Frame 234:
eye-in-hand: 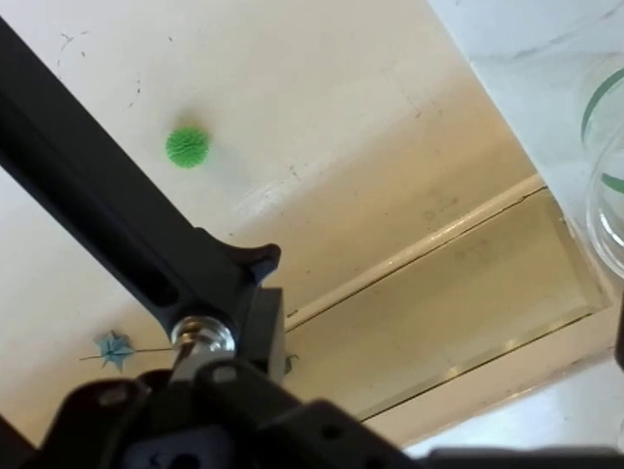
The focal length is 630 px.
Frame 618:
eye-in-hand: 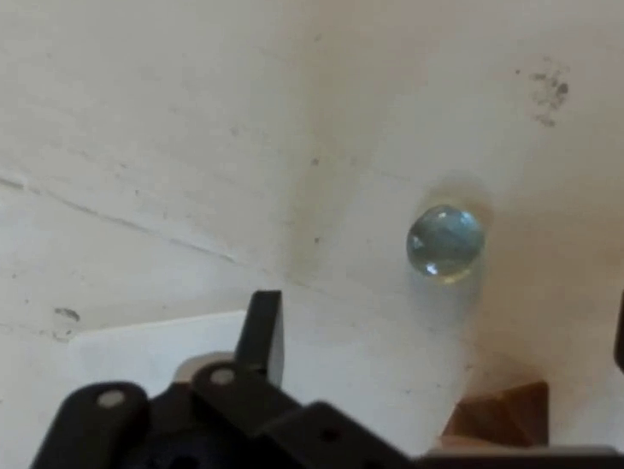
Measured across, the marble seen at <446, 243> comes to 2 cm.
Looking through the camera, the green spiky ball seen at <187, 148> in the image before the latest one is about 61 cm away.
